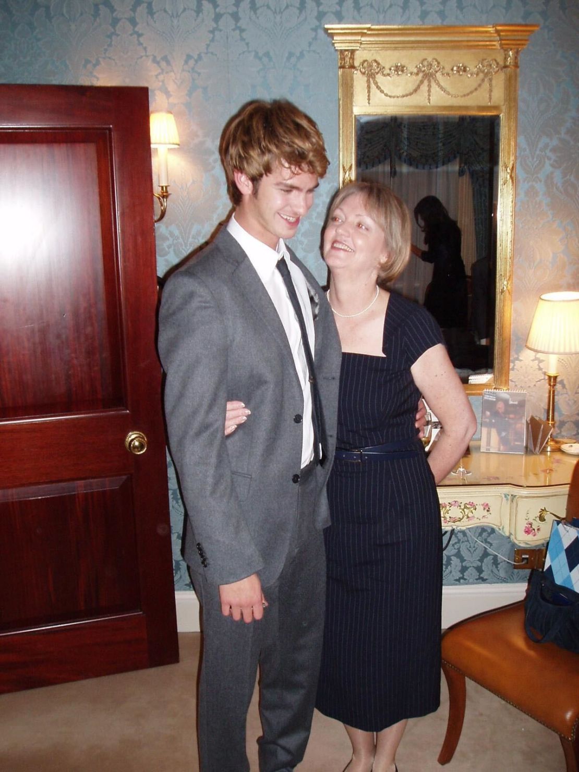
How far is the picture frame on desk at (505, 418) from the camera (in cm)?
255.1
